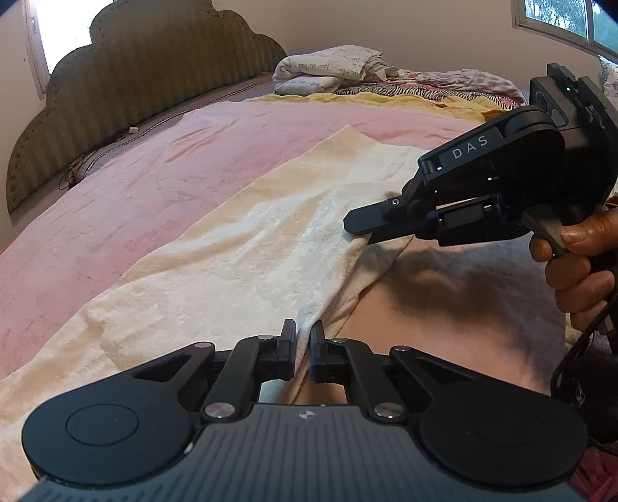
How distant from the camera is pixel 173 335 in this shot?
7.31 inches

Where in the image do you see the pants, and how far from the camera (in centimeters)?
(251, 247), 24.3 centimeters

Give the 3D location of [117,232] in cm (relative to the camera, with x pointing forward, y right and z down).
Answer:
(32.8, -24.9, -3.8)

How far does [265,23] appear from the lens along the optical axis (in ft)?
5.270

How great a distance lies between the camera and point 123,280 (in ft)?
0.776

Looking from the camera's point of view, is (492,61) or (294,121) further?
(492,61)

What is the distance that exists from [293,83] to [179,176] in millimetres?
723

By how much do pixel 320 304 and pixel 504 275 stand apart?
0.149 metres

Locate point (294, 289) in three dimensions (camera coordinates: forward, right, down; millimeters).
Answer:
(189, -7, 19)

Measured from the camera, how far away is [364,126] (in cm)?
46.0

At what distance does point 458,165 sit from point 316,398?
141 mm

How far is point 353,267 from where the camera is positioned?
0.627ft

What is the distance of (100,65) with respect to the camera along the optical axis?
2.949 ft

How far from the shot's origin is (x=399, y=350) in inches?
3.72

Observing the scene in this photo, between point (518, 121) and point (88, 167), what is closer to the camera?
point (518, 121)

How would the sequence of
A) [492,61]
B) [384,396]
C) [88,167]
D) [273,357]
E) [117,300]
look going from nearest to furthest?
[384,396] < [273,357] < [117,300] < [88,167] < [492,61]

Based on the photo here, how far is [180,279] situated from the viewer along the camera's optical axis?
0.753 ft

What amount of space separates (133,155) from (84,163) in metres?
0.595
